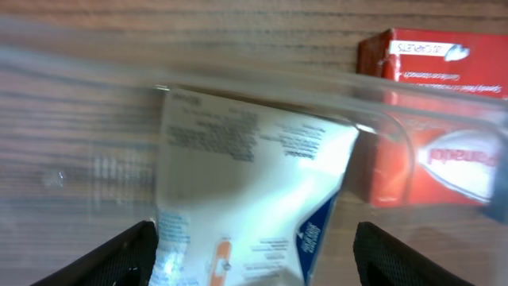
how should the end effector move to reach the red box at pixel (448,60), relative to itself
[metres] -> right by 0.094, then up by 0.056, then forward by 0.055
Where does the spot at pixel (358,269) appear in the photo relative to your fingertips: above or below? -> below
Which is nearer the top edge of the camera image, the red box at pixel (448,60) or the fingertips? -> the red box at pixel (448,60)
